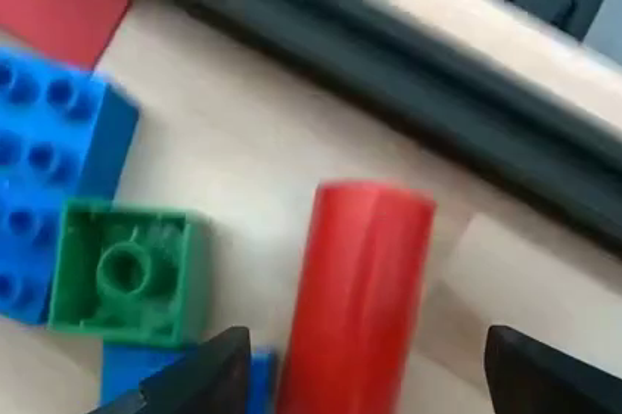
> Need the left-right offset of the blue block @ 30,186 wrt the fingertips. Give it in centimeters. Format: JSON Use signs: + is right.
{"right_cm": -8.2}
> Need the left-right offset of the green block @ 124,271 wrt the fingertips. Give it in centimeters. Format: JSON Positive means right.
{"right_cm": -5.9}
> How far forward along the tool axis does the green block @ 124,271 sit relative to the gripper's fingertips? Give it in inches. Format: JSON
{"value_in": 0.5}
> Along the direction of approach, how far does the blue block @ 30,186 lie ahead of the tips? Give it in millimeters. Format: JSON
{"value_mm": 19}
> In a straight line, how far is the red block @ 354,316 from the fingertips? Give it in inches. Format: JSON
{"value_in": 0.3}
